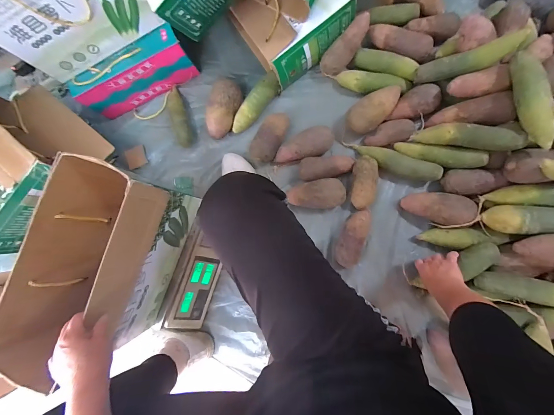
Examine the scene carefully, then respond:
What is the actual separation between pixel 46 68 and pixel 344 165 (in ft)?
2.736

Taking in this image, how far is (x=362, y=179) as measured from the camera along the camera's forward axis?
2.144 feet

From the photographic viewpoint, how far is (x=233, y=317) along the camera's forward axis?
75.0cm

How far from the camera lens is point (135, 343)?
64.2cm

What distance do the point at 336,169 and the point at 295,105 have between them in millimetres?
246

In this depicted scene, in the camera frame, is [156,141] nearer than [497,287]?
No

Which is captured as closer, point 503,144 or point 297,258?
point 297,258

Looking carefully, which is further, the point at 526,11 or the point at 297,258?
the point at 526,11

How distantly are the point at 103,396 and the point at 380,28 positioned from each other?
985 mm

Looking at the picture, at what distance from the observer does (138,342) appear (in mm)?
649

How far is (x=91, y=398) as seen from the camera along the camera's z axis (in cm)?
32.4

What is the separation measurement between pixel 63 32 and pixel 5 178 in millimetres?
372

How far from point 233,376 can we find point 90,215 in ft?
1.884

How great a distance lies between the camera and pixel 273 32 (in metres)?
0.648

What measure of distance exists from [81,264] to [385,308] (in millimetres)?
730

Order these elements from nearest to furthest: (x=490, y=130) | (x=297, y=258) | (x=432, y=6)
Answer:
(x=297, y=258)
(x=490, y=130)
(x=432, y=6)

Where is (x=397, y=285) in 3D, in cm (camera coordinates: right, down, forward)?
(32.8, 21.1, 68.3)

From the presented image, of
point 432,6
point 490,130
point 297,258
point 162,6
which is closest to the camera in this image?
point 297,258

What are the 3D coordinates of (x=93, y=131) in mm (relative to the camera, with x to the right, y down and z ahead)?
(-530, -220, 726)

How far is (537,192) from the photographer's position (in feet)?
1.834

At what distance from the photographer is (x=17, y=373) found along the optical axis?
0.458 meters

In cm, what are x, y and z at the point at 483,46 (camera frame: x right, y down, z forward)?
(47.3, -36.8, 57.7)

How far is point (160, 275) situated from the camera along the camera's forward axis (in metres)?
0.578
